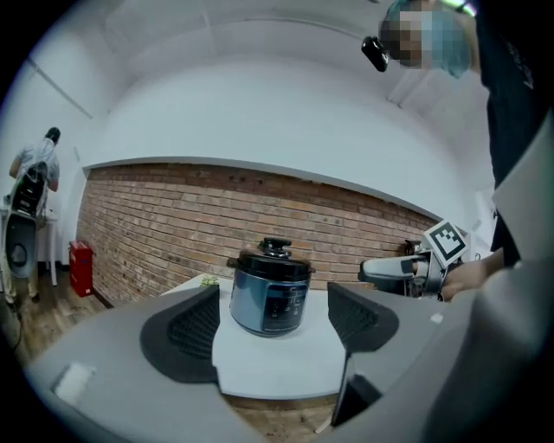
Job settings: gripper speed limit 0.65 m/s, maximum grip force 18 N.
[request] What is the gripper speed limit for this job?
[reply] 0.65 m/s
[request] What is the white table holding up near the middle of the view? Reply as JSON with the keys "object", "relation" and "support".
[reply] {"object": "electric pressure cooker", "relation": "on", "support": "white table"}
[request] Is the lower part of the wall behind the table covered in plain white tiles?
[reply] No, the lower part of that wall is brick.
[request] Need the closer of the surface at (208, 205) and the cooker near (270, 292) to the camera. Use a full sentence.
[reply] In the comparison between the surface at (208, 205) and the cooker near (270, 292), the closer to the camera is the cooker near (270, 292).
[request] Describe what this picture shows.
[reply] A wide-angle view between two dark gripper fingers shows a blue and black electric cooker on a white table in front of a brick wall, with a person at the right and another in the background at the left.
